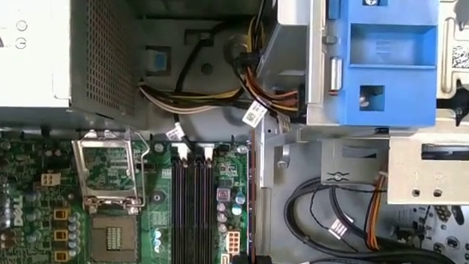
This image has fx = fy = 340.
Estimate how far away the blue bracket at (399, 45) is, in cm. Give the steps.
Physical span ≈ 4.2 cm
Endpoints: (334, 45), (436, 45)
Span in pixels = 436 − 334 = 102 px
Distance from the camera = focal length × physical span ÷ span in pixels = 340 × 4.2 ÷ 102 = 14.0 cm
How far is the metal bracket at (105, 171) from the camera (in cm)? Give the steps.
Physical span ≈ 5.2 cm
Endpoints: (78, 171), (143, 172)
Span in pixels = √((143 − 78)² + (172 − 171)²) = 65 px
Distance from the camera = focal length × physical span ÷ span in pixels = 340 × 5.2 ÷ 65 = 27.2 cm
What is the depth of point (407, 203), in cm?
15.2
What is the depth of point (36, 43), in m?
0.148
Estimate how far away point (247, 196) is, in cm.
29.4
